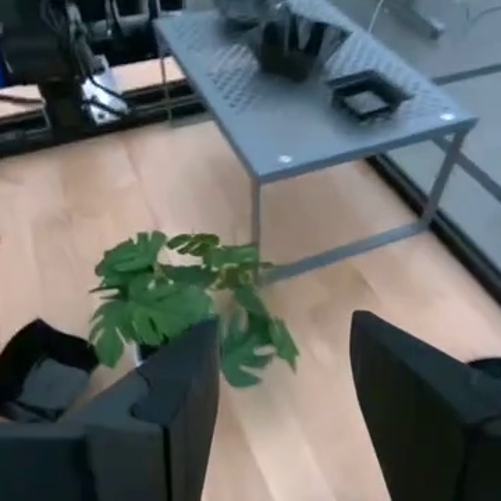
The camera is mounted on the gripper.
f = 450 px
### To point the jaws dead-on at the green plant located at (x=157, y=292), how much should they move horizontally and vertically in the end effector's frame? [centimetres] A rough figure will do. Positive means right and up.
(-7, -8)

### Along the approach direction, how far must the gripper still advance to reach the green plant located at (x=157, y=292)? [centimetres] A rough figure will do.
20

